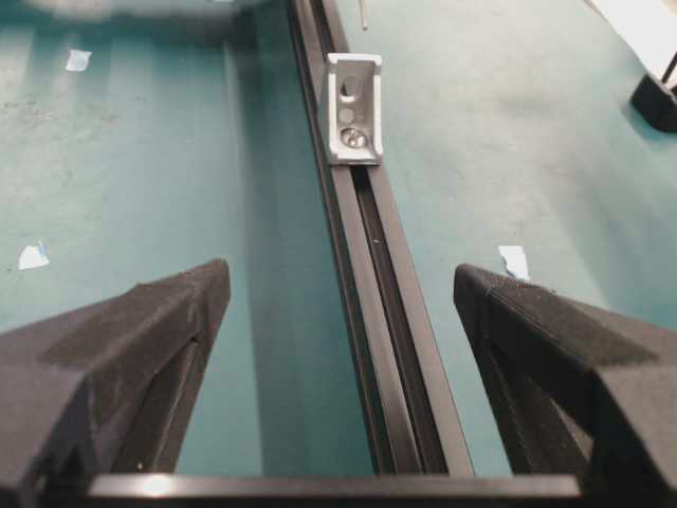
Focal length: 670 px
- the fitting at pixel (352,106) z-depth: 25 cm
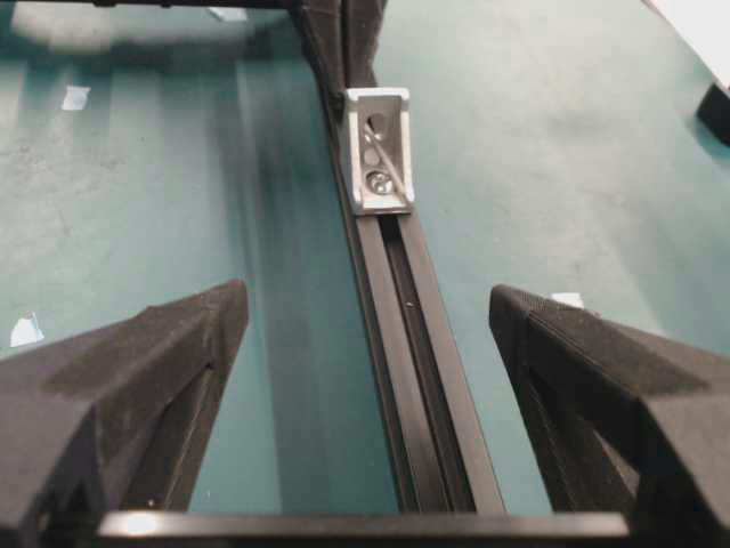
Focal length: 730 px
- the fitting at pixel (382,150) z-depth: 23 cm
